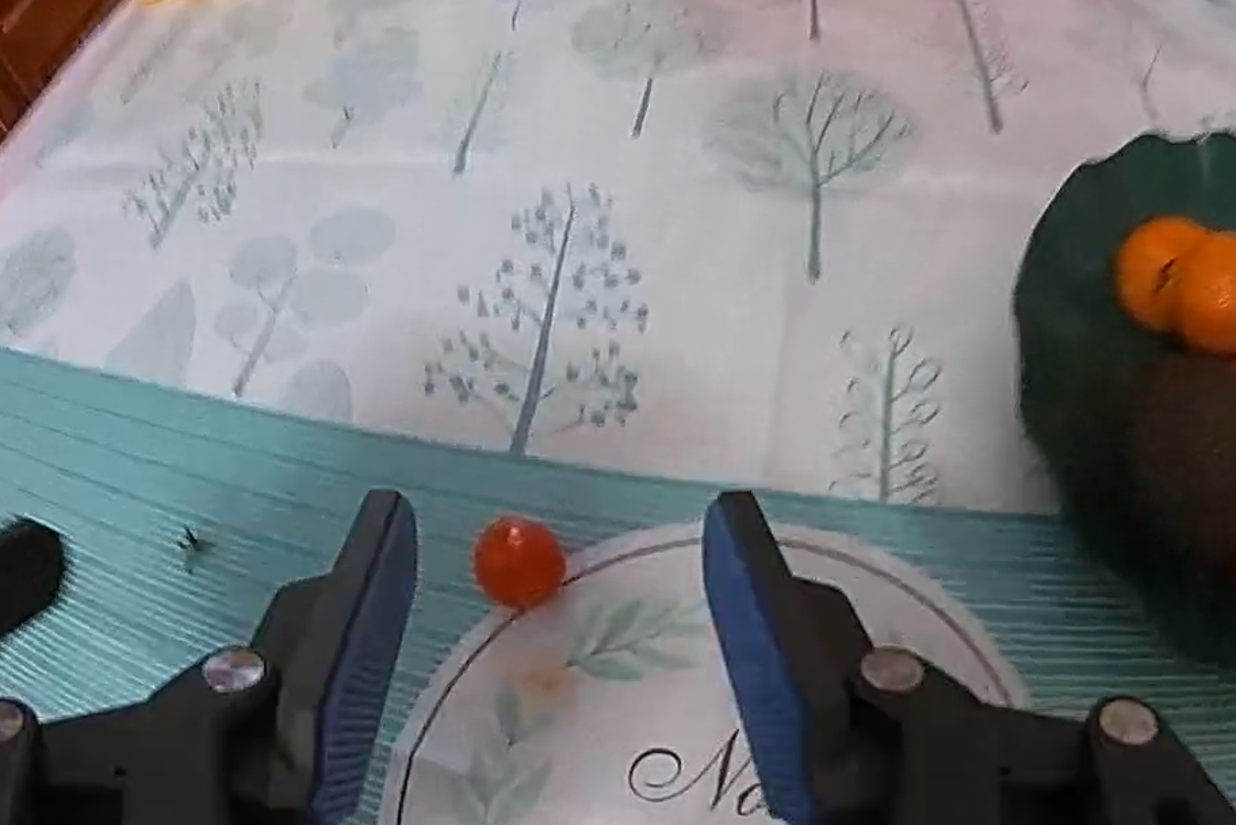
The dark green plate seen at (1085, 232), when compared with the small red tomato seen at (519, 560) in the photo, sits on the right.
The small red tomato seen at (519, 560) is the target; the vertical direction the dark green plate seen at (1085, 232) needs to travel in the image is down.
